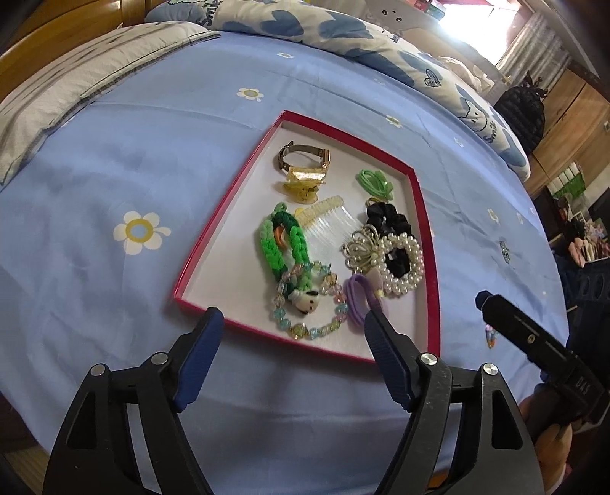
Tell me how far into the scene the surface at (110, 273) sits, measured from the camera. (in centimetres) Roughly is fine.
14
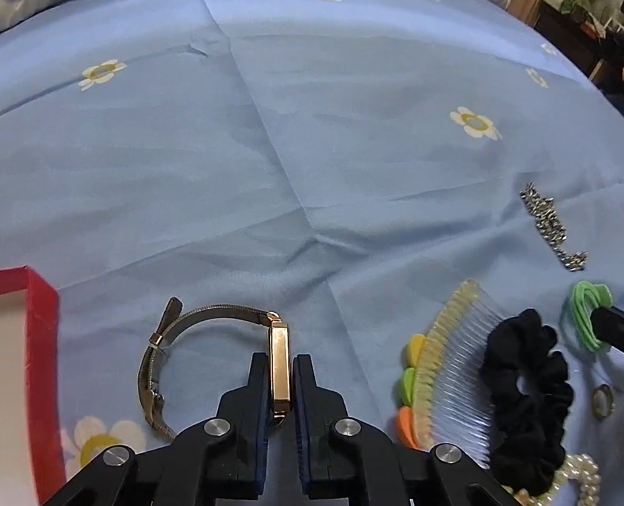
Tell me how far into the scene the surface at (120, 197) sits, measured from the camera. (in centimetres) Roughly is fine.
16
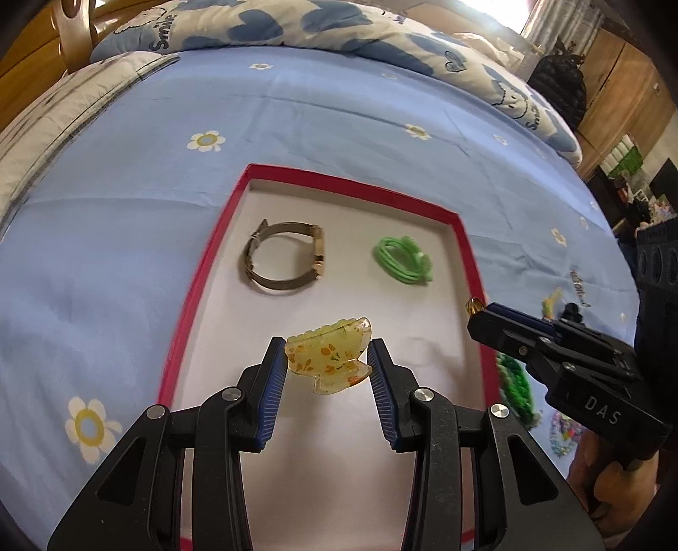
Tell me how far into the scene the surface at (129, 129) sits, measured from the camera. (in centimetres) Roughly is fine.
25
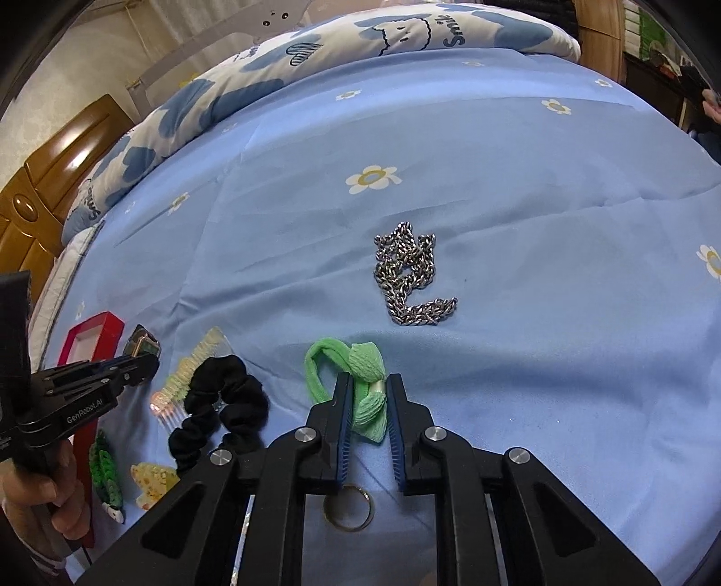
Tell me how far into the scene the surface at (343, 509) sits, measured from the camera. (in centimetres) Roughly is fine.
10
